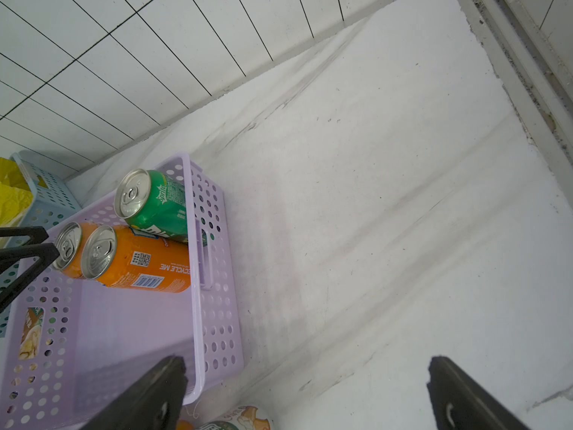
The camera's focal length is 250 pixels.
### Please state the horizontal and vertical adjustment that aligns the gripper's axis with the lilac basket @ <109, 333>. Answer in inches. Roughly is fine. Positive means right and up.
[-12, -9]

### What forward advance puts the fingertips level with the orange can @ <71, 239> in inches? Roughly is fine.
8

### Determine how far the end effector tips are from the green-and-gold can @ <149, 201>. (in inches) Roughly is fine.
10

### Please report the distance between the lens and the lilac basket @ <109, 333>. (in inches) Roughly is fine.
15

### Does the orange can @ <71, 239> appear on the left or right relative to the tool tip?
left

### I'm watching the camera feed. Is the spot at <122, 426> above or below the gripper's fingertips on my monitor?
below

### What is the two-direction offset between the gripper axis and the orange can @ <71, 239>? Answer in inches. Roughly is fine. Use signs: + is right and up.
[-11, -2]

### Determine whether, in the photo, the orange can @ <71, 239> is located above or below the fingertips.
above

